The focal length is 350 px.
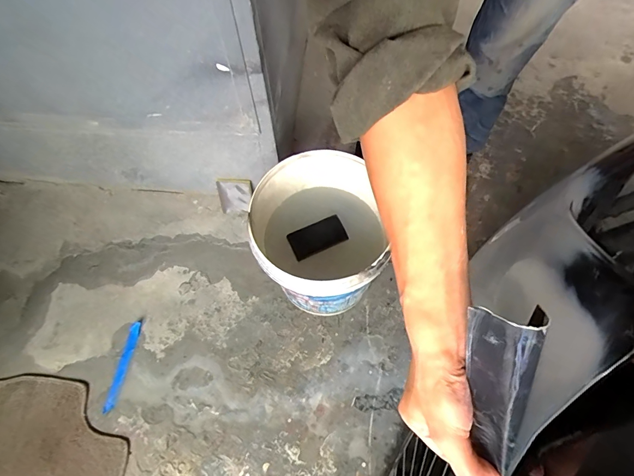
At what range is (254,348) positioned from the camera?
3.017 feet

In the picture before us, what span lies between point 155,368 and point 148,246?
0.348 m

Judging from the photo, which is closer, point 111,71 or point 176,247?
point 111,71

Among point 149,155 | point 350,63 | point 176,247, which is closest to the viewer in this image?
point 350,63

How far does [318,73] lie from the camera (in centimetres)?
126.3

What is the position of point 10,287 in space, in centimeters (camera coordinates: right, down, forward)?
(-83.0, 13.5, 94.9)

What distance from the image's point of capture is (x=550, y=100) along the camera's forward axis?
120.9cm

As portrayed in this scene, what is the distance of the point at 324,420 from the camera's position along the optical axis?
844mm

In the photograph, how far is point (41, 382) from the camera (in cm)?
88.0

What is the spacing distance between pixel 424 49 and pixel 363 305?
775mm

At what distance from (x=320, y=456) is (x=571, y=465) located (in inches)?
27.31

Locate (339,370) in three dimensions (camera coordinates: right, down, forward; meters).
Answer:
(0.056, 0.338, 0.892)

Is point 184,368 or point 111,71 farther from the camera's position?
point 184,368

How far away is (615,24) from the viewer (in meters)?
1.327

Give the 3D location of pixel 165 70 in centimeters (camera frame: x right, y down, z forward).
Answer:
(-27.6, -30.5, 63.7)

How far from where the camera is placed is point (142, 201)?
1.032m

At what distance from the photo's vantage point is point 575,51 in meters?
1.291

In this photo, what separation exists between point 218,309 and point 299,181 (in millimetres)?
420

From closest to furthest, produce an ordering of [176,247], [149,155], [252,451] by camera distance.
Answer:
[252,451] → [149,155] → [176,247]

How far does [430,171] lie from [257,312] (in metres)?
0.774

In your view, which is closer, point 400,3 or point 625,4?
point 400,3

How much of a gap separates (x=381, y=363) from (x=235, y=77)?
739 mm

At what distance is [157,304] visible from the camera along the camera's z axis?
3.155ft
